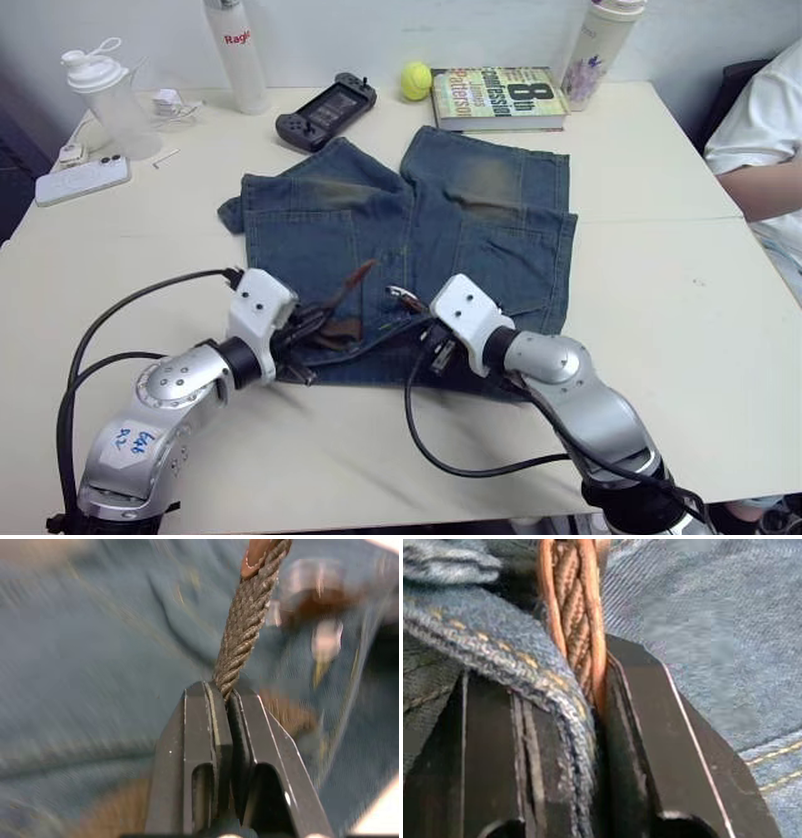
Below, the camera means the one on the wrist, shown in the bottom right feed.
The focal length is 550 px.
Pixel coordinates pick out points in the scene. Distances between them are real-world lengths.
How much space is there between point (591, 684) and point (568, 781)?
0.045ft

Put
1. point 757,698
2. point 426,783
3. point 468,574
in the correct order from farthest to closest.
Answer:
1. point 757,698
2. point 468,574
3. point 426,783

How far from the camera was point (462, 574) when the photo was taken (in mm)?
81

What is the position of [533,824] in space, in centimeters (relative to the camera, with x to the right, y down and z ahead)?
(-0.8, 1.5, 6.3)

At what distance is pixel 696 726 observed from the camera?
6.9 centimetres

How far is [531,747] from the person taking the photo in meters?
0.065

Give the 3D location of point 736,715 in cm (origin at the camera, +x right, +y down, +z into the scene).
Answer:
(2.5, 0.5, 11.1)

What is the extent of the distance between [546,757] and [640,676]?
1.7 cm

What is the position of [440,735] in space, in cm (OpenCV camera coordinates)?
(-1.9, 0.6, 6.4)

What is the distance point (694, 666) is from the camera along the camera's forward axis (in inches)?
4.48

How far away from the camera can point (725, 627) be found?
0.120 metres

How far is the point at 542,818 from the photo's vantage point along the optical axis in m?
0.064

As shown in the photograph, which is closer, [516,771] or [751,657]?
[516,771]

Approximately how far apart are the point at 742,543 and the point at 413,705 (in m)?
0.085

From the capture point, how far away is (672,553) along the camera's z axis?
4.93 inches

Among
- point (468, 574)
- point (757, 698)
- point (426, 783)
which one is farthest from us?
point (757, 698)

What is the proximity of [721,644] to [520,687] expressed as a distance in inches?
2.41

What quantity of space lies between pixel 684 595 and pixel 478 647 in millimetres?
63

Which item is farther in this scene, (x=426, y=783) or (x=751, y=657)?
(x=751, y=657)

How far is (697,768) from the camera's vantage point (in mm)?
65

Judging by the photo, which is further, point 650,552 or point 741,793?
point 650,552

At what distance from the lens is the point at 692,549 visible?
12.8 centimetres

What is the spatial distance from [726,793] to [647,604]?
2.41 inches
